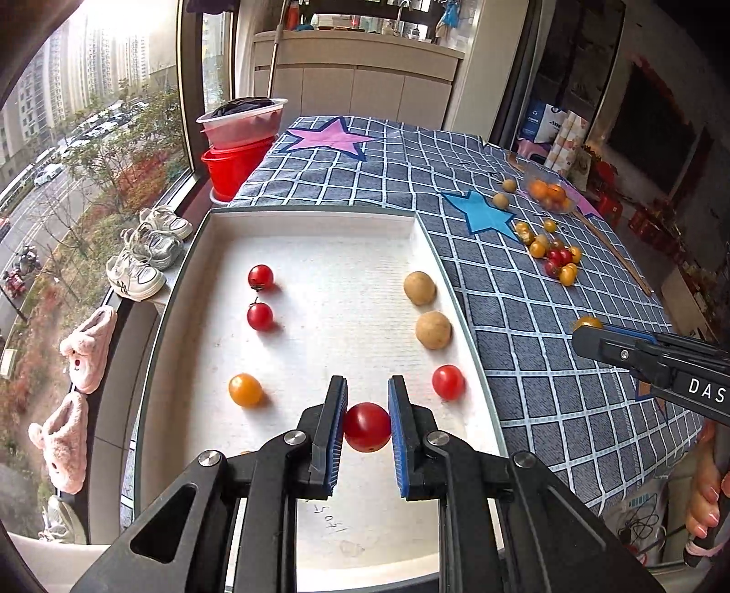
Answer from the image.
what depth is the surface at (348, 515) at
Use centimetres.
12.9 cm

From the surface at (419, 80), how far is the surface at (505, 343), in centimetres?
167.0 cm

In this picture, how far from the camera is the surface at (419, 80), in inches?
46.8 in

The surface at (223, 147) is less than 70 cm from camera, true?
no

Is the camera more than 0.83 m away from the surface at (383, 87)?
yes

